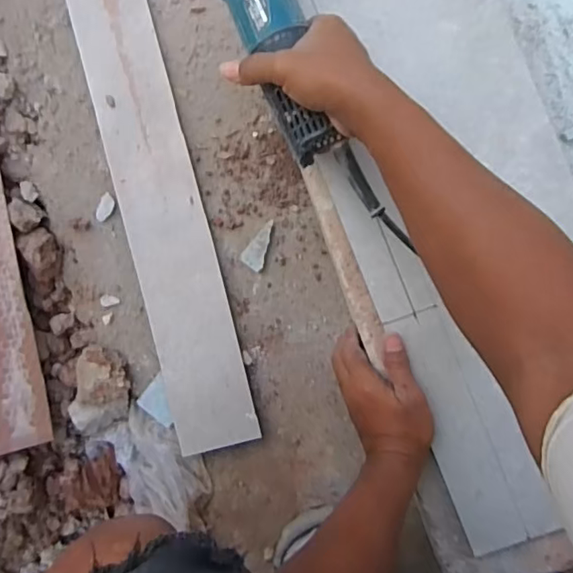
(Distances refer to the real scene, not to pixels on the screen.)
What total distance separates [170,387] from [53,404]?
5.66 inches

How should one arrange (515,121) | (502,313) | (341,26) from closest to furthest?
(502,313) < (341,26) < (515,121)

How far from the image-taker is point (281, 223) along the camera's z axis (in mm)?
620

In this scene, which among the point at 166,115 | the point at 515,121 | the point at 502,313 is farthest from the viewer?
the point at 166,115

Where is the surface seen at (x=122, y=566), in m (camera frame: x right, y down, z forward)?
(-0.097, 0.165, 0.324)

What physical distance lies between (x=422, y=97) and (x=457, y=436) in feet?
1.035

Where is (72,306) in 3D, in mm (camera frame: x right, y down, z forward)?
(-264, 24, 647)

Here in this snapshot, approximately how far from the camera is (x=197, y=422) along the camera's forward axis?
0.621 m

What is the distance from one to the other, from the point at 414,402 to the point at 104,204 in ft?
1.354

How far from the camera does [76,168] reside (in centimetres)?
63.2

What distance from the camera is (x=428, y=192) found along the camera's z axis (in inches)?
13.87

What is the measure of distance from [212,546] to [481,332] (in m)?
0.227

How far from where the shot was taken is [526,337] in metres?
0.305

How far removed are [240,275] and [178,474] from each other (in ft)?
0.787

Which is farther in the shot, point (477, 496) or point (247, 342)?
point (247, 342)

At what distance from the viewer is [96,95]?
0.609 m

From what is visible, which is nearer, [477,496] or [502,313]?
[502,313]

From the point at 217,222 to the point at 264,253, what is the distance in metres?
0.067

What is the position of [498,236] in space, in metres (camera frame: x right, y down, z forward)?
(0.125, -0.030, 0.322)

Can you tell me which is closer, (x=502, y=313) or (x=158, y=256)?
(x=502, y=313)

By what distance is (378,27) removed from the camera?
1.610ft

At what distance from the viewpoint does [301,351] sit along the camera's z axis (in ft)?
2.074

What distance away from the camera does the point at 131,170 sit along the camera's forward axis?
2.002 feet
